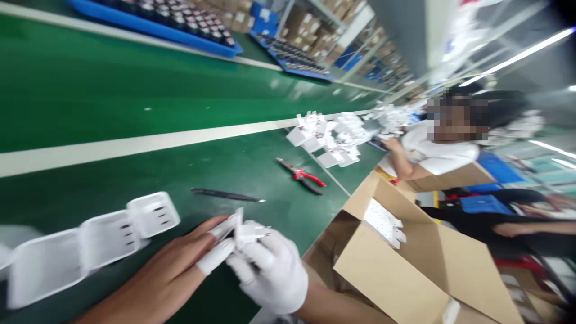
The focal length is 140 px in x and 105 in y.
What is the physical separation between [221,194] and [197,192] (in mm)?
38

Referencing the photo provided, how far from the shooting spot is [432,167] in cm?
69.3

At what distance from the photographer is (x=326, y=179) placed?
0.416 meters

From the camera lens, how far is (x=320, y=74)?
95.1 cm

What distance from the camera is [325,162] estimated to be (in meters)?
0.456

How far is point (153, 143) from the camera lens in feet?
0.823

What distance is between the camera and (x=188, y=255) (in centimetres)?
14.5

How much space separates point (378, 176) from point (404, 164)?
17.1cm

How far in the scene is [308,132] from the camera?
42.8cm

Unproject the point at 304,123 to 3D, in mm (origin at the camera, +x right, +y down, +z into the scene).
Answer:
(53, -139, 397)

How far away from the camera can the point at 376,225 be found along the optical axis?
2.655 ft

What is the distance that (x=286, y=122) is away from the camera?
0.476 m

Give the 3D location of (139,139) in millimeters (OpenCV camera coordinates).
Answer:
(-261, -51, 251)

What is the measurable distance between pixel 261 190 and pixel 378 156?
0.646 metres

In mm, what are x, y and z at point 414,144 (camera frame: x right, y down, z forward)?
(709, -121, 771)

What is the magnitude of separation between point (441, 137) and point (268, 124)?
31.96 inches
